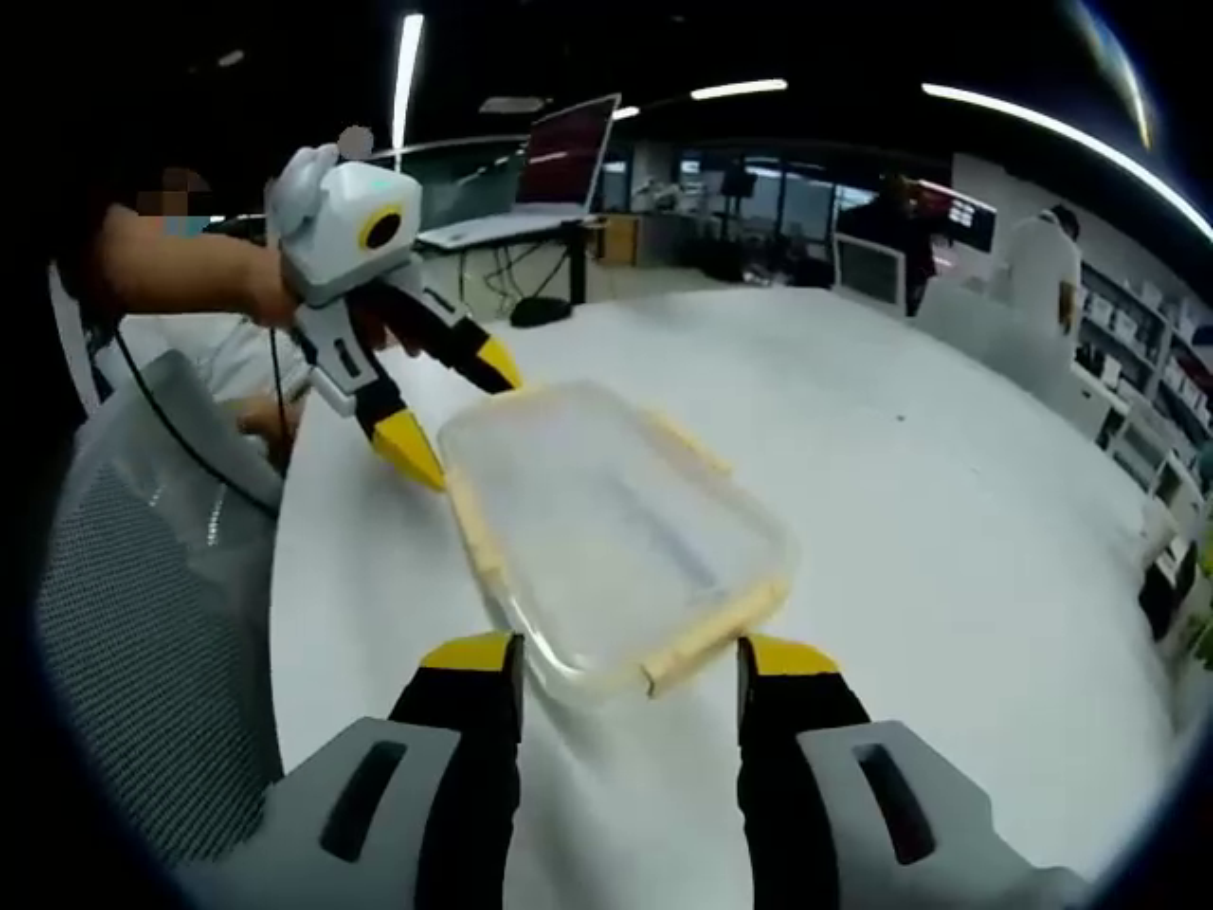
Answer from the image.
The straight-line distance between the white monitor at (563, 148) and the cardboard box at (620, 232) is 179.0 inches.
